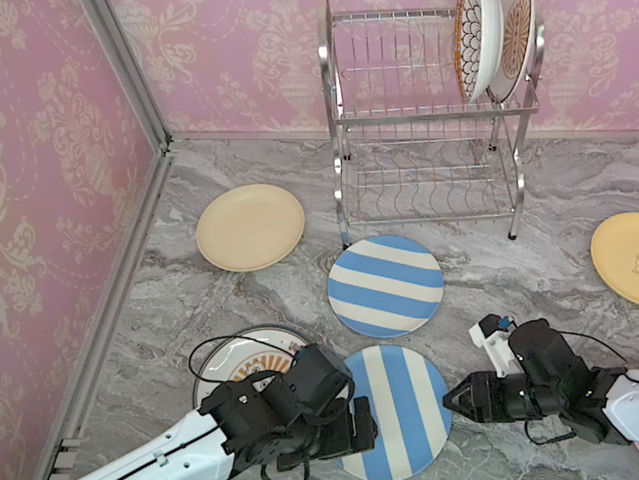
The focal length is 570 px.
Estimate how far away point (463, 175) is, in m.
1.181
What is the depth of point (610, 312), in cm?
97.3
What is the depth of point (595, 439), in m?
0.659
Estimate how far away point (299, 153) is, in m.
1.215
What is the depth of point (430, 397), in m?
0.871
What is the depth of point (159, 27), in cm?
106.8
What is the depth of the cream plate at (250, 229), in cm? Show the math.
Opposite edges: (195, 229), (304, 229)
Actual size ~ 21.1 cm
Apparent size = 304 - 195 = 109 px
Distance = focal length * actual size / apparent size = 570 * 21.1 / 109 = 110.3 cm
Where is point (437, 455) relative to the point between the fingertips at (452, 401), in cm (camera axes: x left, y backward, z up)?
2.6, 4.2, -6.2
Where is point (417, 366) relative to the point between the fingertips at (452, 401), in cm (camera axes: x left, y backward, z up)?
5.2, -5.3, 3.7
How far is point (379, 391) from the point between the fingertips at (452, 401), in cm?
11.5
